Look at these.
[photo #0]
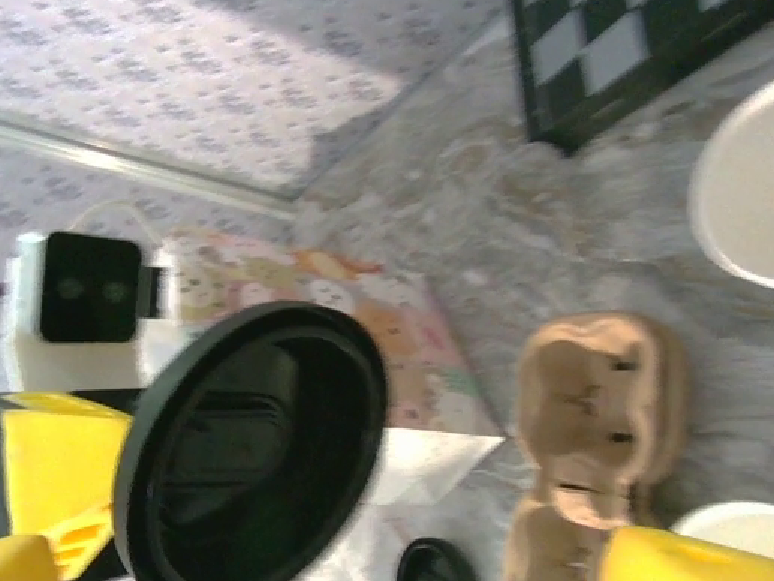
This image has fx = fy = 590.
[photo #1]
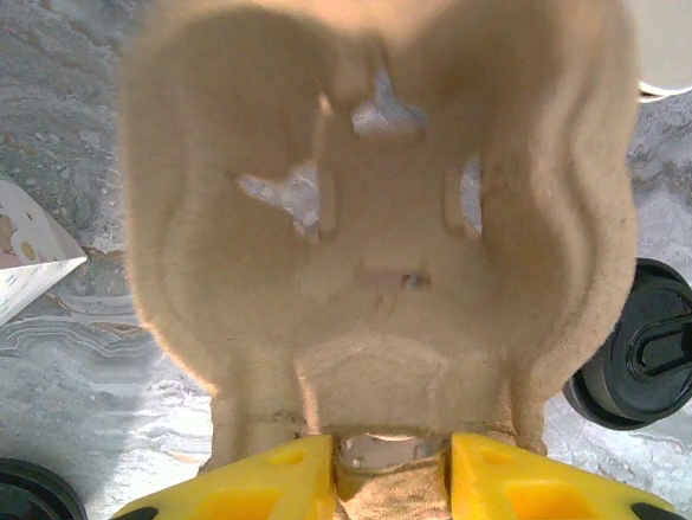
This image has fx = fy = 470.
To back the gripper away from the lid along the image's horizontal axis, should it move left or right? left
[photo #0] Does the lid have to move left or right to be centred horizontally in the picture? right
